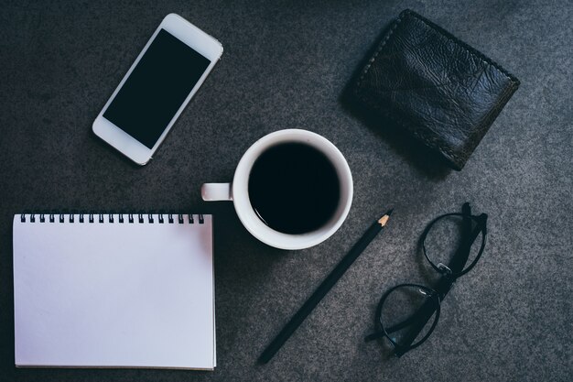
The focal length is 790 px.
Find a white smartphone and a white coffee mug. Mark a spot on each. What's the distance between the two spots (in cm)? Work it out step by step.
White smartphone: at (156, 89), depth: about 68.0 cm
White coffee mug: at (243, 199), depth: about 62.8 cm
Gap across the image: about 12.1 cm
Depth gap = 68.0 - 62.8 = 5.2 cm
Total distance = sqrt(gap across the image^2 + depth gap^2) = sqrt(12.1^2 + 5.2^2) = 13.2 cm
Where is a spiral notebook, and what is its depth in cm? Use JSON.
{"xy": [113, 290], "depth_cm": 67.8}
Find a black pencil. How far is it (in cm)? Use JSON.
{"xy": [324, 289], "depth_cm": 68.2}
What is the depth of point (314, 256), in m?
0.69
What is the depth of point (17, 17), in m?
0.69
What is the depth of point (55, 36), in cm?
69.1
